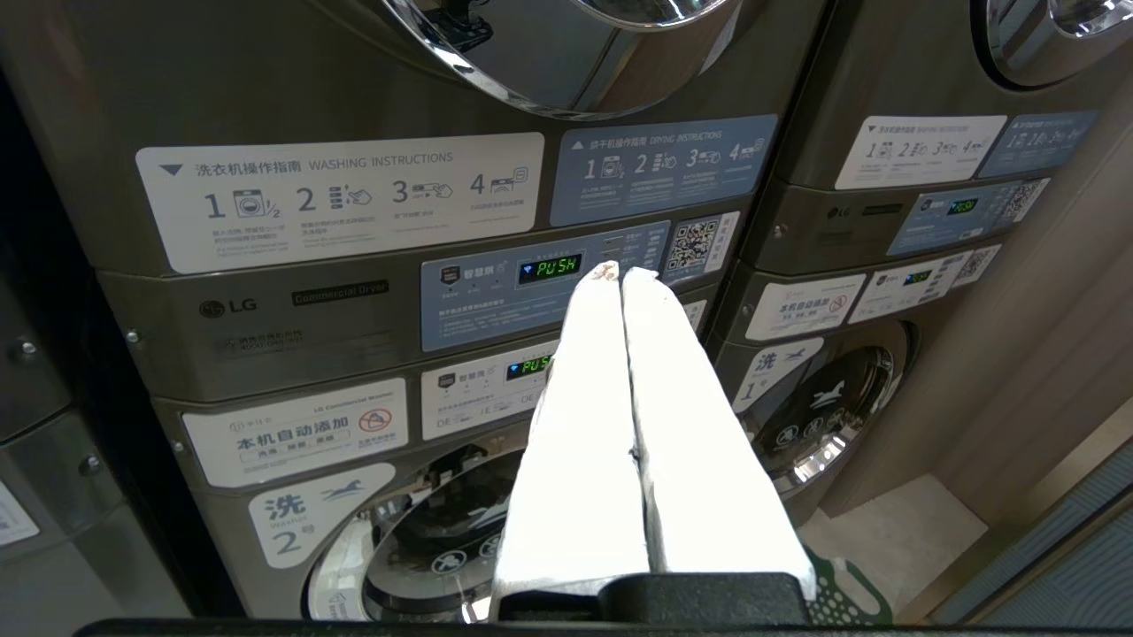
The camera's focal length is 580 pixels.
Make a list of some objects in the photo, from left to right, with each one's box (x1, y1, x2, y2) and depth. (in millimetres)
1. gray washing machine: [0, 278, 188, 637]; 539 mm
2. gray washing machine: [0, 0, 826, 402]; 404 mm
3. gray washing machine: [154, 331, 558, 622]; 682 mm
4. gray washing machine: [706, 240, 1002, 525]; 1002 mm
5. gray washing machine: [742, 0, 1133, 274]; 711 mm

